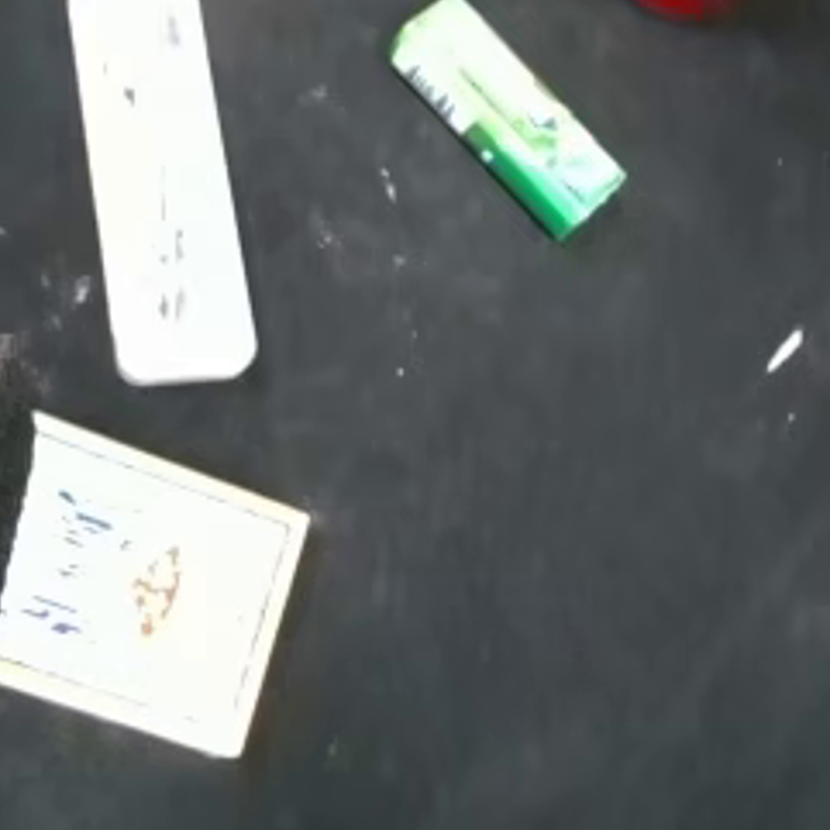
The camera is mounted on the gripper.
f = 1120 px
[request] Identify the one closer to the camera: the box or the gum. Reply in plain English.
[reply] Between the box and the gum, the one closer to the camera is the box.
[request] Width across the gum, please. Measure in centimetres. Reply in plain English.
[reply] To fit around the gum, the fingers should spread 3.1 centimeters.
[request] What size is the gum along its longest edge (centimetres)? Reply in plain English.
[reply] In real life, the gum is about 8.2 centimeters long.
